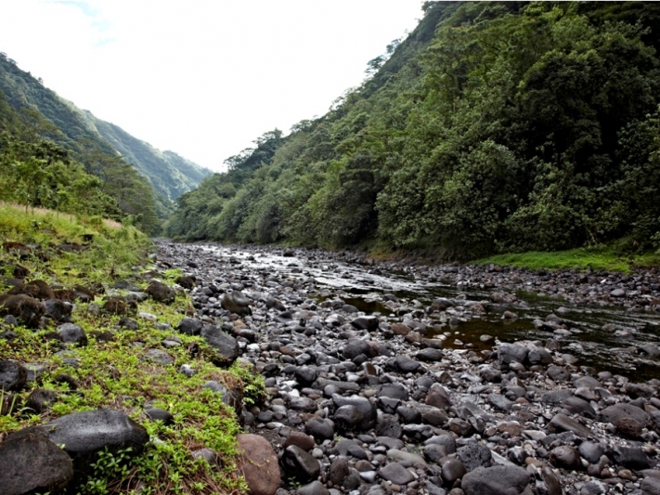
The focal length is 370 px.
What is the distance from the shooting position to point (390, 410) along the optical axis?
5112 millimetres

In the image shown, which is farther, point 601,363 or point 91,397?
point 601,363

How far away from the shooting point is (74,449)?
102 inches

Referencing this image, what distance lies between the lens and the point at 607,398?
5713 mm

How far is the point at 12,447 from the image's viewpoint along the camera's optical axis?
2.37 meters

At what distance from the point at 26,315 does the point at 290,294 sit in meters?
9.20

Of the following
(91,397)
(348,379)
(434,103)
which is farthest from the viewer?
(434,103)

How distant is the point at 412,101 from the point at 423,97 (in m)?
1.70

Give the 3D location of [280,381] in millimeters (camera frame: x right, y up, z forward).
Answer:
(-763, -2072, 5790)

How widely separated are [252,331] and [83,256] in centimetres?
505

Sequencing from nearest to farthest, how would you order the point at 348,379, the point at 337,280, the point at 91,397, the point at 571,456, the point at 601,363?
the point at 91,397 → the point at 571,456 → the point at 348,379 → the point at 601,363 → the point at 337,280

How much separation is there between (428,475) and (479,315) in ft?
26.0

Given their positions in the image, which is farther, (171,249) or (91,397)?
(171,249)

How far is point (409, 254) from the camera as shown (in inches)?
1103

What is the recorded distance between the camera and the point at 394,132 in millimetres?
35183

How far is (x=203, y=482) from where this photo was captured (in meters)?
2.91

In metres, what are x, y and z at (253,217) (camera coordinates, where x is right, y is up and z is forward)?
(-13.67, 5.32, 67.08)

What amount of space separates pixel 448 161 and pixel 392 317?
57.0 feet

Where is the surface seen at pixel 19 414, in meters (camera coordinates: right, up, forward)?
(-2.40, -1.29, 2.89)

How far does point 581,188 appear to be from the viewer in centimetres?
1981

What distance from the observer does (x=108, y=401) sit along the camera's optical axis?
3.37m

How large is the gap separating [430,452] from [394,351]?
137 inches
